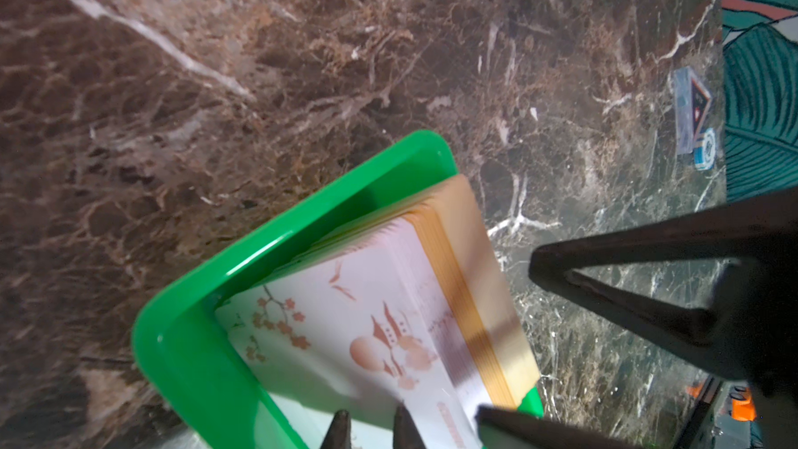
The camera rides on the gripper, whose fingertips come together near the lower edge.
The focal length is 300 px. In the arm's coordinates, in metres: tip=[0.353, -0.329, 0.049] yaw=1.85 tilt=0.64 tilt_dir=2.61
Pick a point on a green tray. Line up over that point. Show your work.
Green tray: at (174, 312)
Going straight down, the gripper lands at: (363, 424)
Offset right in the image ≈ -0.050 m
Offset up in the image ≈ 0.041 m
Image right, in the arm's axes = (cos(yaw), sin(yaw)) = (cos(1.85), sin(1.85)) = (-0.276, 0.961)
Image up, in the arm's axes = (-sin(yaw), cos(yaw)) = (-0.961, -0.276)
Move = offset right × image right + offset up × image up = -0.050 × (-0.276, 0.961) + 0.041 × (-0.961, -0.276) = (-0.026, -0.059) m
Goal = tip + move = (0.353, -0.329) + (-0.026, -0.059) = (0.327, -0.388) m
Length of the move = √((-0.026)² + (-0.059)²) = 0.064 m
Lined up already (within 0.02 m)? 0.064 ≥ 0.02, so no
